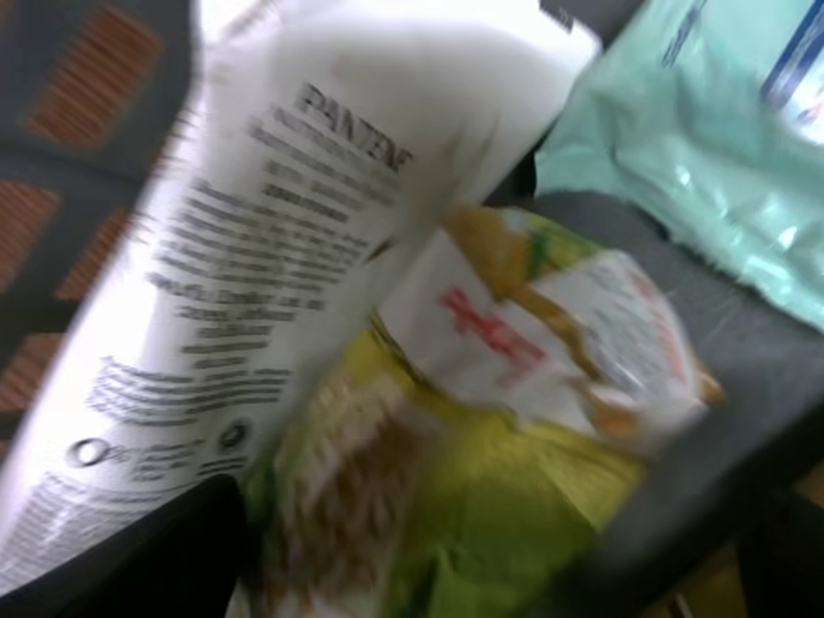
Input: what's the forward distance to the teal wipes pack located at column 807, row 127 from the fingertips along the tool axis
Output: 2.4 cm
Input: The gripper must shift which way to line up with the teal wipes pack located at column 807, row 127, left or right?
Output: right
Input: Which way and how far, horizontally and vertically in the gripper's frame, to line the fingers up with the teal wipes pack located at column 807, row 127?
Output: right by 5.4 cm / up by 5.9 cm
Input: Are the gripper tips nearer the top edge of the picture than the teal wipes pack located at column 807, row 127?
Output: no
